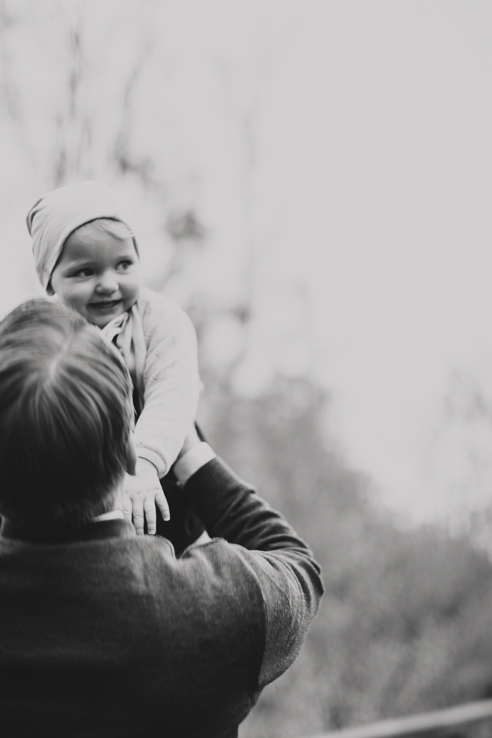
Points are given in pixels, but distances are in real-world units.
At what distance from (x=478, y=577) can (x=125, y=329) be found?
1272 cm

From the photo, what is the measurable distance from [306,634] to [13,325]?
17.7 inches

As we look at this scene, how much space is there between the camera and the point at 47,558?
92 cm

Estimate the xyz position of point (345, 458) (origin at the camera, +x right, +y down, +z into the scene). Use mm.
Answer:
(1575, 1412, 15217)

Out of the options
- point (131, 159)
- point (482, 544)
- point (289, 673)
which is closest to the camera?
point (131, 159)

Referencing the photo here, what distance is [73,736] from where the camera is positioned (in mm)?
908

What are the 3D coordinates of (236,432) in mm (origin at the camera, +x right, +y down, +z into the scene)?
(-125, 819, 12382)

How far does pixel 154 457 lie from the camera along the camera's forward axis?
1.21 meters

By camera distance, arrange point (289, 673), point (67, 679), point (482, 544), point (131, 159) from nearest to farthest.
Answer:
point (67, 679)
point (131, 159)
point (289, 673)
point (482, 544)

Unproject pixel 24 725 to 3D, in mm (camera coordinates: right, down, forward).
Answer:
(-208, 335, 907)

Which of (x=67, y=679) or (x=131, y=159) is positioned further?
(x=131, y=159)

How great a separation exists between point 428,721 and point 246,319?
7.16 meters

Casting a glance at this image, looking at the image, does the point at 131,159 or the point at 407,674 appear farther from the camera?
the point at 407,674

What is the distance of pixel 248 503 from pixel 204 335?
948 centimetres

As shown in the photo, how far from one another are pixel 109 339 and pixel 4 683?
60 centimetres

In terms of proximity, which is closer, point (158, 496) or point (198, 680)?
point (198, 680)

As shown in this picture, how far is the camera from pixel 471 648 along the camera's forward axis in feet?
38.4

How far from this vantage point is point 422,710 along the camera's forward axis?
1006 cm

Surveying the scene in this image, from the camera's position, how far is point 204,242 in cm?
997

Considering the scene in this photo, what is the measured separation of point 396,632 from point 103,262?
11.2 m

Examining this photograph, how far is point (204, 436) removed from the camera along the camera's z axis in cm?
147

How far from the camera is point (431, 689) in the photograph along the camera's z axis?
10.4 meters

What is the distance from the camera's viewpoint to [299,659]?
403 inches
